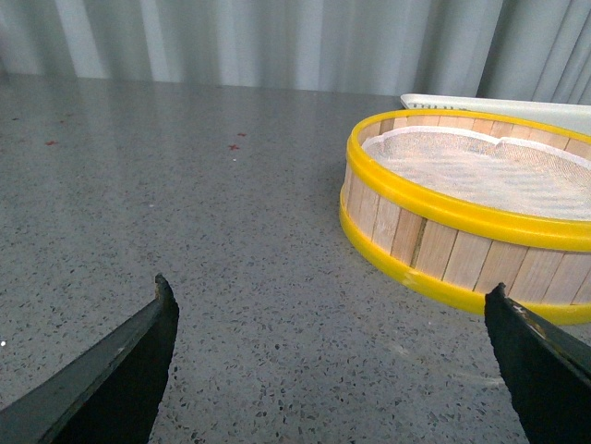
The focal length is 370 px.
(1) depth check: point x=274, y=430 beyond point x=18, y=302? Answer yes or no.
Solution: no
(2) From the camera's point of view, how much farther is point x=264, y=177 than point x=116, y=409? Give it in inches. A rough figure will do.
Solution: 12 inches
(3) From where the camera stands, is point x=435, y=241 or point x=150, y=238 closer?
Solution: point x=435, y=241
